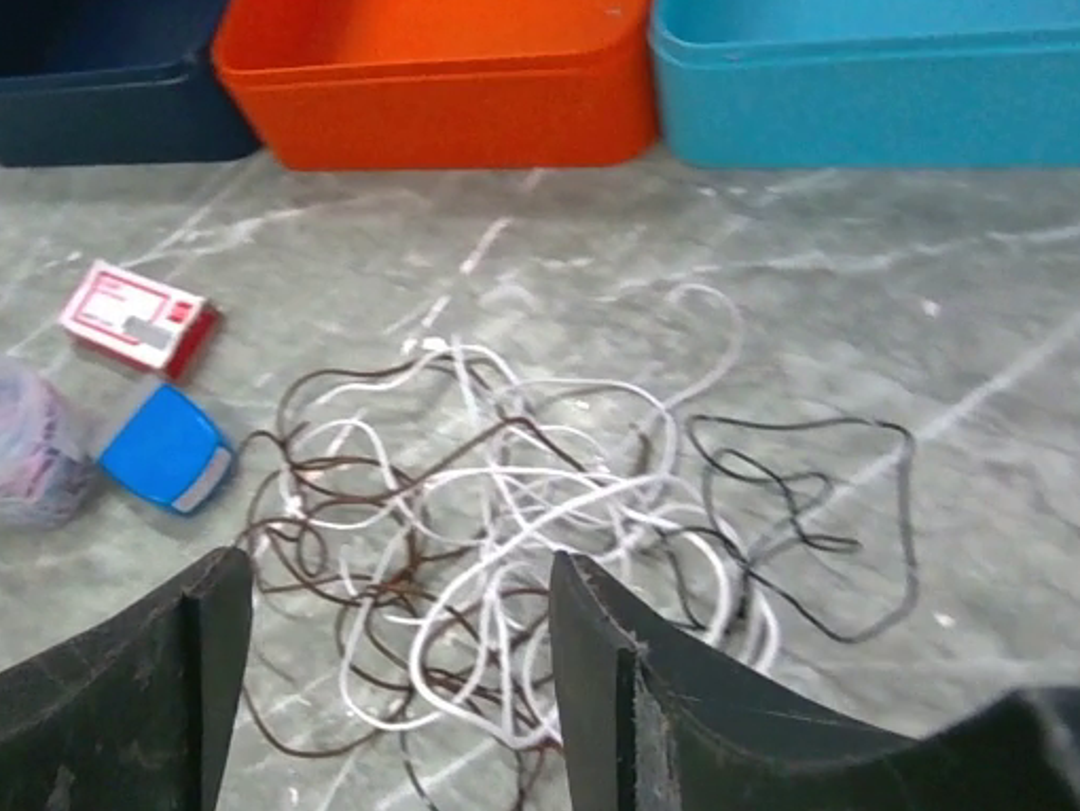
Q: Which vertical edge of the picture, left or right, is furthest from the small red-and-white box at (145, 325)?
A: right
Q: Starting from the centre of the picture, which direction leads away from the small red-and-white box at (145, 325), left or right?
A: right
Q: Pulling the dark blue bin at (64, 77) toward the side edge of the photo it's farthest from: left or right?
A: right
